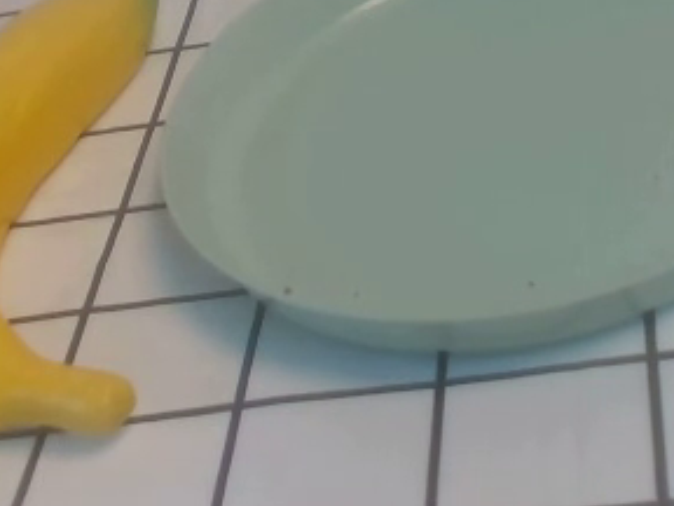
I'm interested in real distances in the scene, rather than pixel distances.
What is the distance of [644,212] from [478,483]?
0.090m

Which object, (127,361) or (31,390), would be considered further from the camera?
(127,361)

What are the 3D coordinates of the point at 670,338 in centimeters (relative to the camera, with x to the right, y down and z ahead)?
(7.8, 2.0, 32.8)

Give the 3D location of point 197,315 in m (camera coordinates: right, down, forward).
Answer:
(-0.037, 0.016, 0.383)

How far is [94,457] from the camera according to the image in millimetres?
354

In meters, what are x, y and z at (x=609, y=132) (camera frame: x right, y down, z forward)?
(0.075, -0.033, 0.387)

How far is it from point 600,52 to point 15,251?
0.593ft

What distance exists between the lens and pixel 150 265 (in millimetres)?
404

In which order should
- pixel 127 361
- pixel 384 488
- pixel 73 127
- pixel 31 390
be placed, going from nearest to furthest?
pixel 384 488
pixel 31 390
pixel 127 361
pixel 73 127

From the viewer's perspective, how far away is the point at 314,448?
13.20 inches

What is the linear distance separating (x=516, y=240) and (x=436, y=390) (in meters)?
0.050

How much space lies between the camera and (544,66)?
41.9 centimetres

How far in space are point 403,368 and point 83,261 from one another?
11.3 cm

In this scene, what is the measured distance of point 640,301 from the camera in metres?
0.328

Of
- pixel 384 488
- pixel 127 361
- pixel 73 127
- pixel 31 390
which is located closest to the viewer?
pixel 384 488

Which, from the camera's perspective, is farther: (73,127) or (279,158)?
(73,127)

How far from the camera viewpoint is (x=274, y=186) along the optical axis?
1.347 ft

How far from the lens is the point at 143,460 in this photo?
349 millimetres

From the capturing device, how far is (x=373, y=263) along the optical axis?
373mm

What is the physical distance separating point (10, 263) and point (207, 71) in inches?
3.17

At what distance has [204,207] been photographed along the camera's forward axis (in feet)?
1.314

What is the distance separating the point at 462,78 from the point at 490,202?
6.1cm

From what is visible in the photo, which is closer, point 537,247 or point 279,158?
point 537,247
